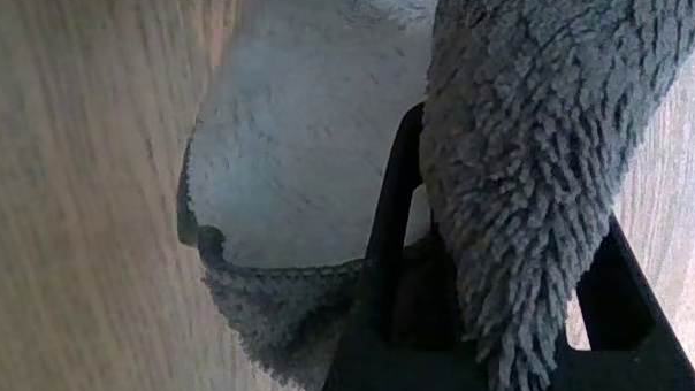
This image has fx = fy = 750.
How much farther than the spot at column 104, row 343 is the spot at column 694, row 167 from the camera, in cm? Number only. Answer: 19.0
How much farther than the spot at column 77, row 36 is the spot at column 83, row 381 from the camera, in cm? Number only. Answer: 5.9
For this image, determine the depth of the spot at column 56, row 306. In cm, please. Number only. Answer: 30.4
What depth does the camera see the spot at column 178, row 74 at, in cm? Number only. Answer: 29.0
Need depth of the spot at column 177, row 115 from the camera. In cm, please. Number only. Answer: 29.6
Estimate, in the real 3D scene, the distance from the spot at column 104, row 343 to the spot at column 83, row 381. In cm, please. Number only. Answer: 1.9
